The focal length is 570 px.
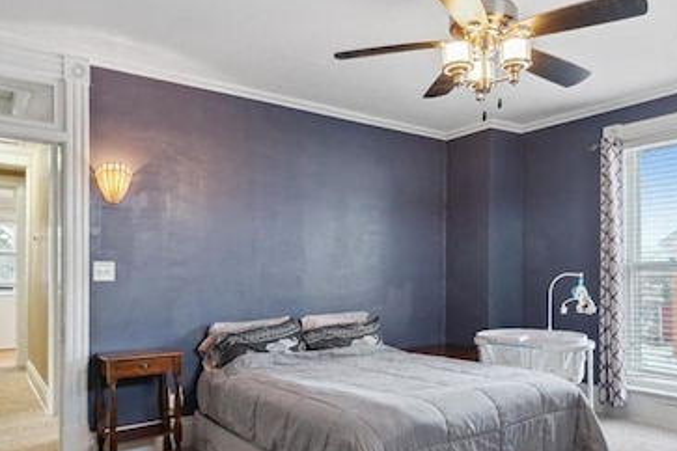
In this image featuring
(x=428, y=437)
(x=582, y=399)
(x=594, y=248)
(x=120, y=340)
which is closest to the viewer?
(x=428, y=437)

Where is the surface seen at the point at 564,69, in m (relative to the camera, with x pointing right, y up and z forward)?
(1.12, 0.76, 2.82)

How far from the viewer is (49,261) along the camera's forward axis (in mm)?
4453

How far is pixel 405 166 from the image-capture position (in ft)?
17.5

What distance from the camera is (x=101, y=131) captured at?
12.9 feet

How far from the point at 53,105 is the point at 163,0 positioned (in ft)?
3.83

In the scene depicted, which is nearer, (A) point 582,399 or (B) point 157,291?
(A) point 582,399

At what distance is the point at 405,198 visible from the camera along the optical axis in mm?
5302

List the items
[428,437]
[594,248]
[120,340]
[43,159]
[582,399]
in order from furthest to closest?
[43,159]
[594,248]
[120,340]
[582,399]
[428,437]

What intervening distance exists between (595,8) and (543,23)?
0.73ft

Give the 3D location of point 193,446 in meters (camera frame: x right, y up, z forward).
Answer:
(-1.00, -1.54, 3.90)

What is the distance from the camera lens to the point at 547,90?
4.33 meters

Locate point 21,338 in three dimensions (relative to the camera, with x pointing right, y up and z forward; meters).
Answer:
(-3.89, -1.43, 7.28)

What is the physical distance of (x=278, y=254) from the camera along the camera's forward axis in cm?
453

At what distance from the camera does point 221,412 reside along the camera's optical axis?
11.2ft

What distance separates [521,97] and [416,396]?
2883 mm

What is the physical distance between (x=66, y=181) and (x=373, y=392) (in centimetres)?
238

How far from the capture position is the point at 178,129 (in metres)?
4.19

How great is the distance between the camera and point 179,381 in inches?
149

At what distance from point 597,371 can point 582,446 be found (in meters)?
1.77

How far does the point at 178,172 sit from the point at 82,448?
1.91 metres

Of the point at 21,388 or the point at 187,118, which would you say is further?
the point at 21,388

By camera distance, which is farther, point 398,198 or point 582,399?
point 398,198
